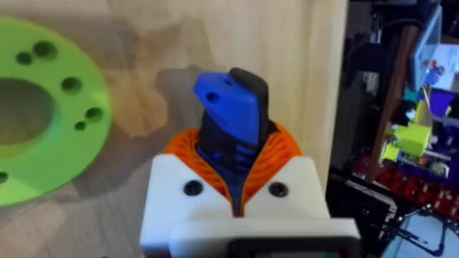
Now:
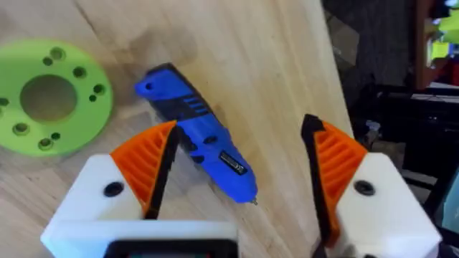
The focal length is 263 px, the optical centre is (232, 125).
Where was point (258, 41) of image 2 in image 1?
[283, 78]
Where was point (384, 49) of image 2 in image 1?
[337, 133]
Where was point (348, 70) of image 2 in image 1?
hidden
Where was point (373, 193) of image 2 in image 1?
on the gripper
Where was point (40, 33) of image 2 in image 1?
out of view
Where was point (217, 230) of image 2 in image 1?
on the gripper
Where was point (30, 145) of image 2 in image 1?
out of view
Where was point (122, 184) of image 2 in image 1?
on the gripper
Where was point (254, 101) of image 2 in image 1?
hidden
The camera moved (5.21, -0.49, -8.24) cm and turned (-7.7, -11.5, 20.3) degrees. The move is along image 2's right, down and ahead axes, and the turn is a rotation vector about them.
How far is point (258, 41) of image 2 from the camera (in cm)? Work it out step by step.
Match in image 1: (283, 78)
Lens distortion: small
With the camera's turn undone = (283, 78) rotated by (7.7, 11.5, -20.3) degrees = (314, 11)
Disparity in x = 314 − 258 = 56 px
Pixels from centre = 314 − 232 = 82 px
Depth = (focal length × move right − pixels from centre × move ahead) ÷ disparity = (263 × 5.21 − 82 × (-8.24)) ÷ 56 = (1370.23 − (-675.68)) ÷ 56 = 2045.91 ÷ 56 = 36.5 cm
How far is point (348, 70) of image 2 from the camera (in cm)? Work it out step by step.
Match in image 1: hidden, so can't triangulate
Estimated depth ≈ 213.2 cm
